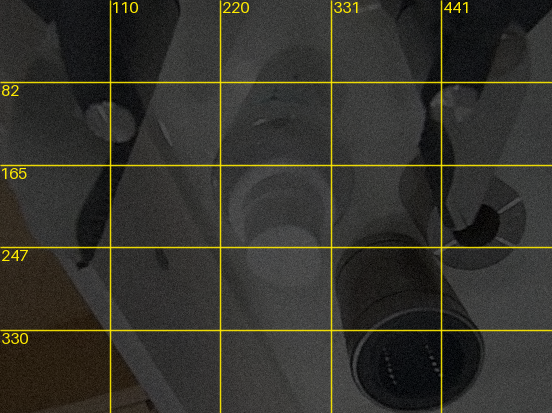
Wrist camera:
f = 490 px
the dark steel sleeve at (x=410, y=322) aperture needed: 47 mm
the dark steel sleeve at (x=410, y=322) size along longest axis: 78 mm
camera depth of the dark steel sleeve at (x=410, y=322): 178 mm
